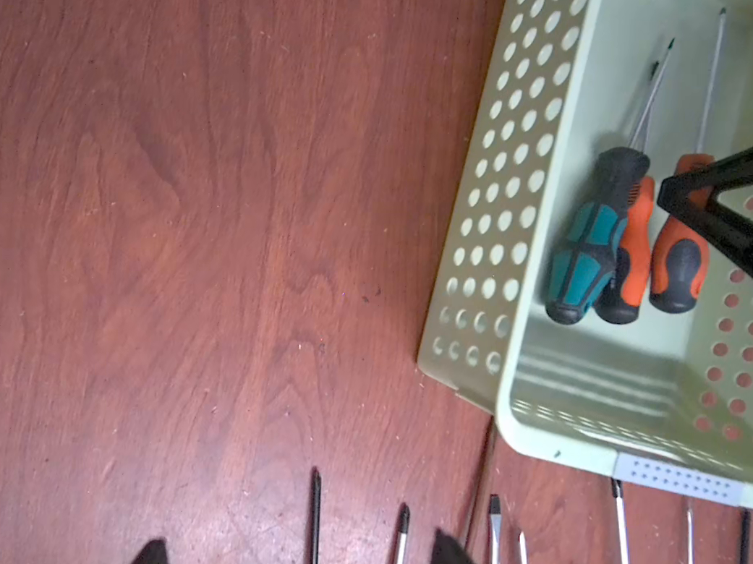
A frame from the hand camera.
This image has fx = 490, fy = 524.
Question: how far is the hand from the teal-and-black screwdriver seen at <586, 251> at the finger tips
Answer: 0.236 m away.

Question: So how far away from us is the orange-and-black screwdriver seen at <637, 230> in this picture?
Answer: Roughly 0.282 m from the viewpoint.

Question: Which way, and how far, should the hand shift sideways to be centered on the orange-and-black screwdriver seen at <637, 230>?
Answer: I'd say 0.193 m right.

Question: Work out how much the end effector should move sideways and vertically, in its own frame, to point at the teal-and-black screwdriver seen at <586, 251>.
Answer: Move the gripper 0.153 m right and 0.022 m down.

